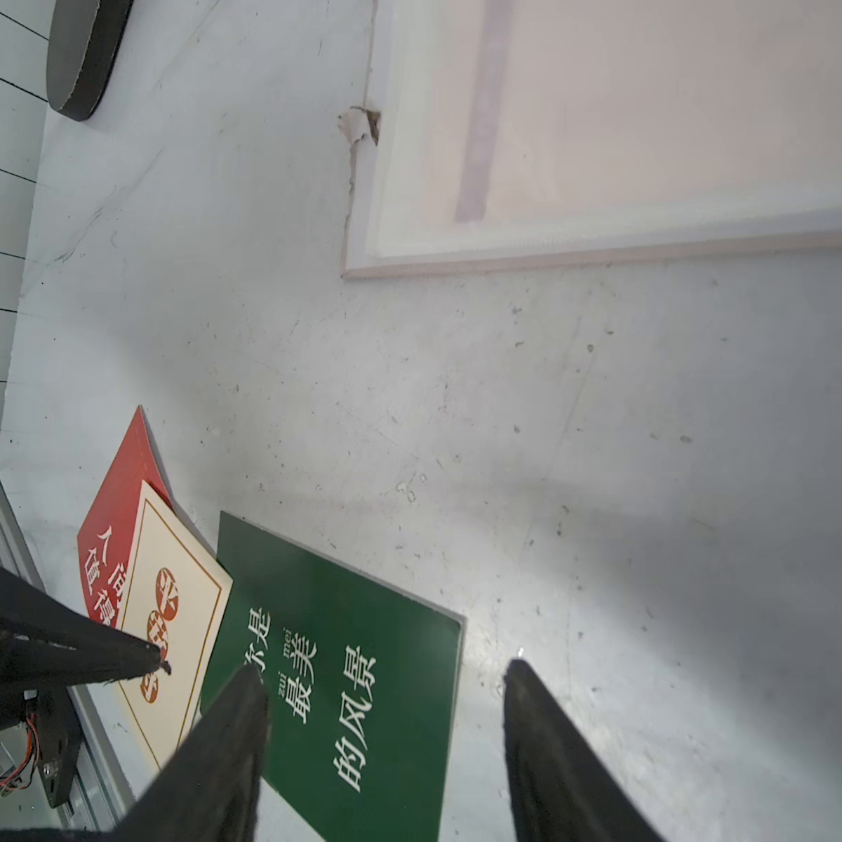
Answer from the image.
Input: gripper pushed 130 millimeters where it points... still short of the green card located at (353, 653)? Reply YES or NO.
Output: NO.
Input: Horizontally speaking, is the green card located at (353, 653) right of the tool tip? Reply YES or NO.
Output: NO.
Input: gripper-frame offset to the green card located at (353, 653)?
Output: Left by 11 millimeters, down by 65 millimeters and forward by 60 millimeters.
